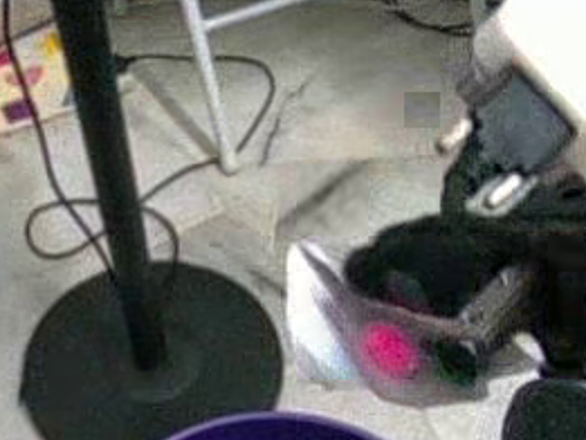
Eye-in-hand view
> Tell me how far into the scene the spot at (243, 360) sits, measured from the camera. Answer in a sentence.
The camera is 40.0 in from the spot at (243, 360).
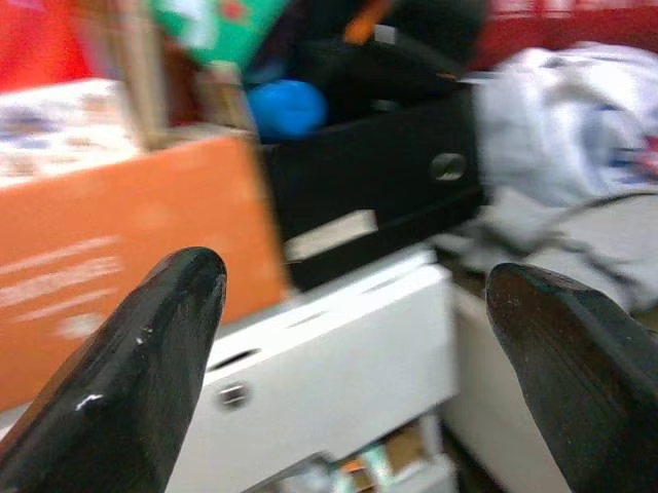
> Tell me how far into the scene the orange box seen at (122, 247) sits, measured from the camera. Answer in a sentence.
The camera is 12.4 in from the orange box seen at (122, 247).
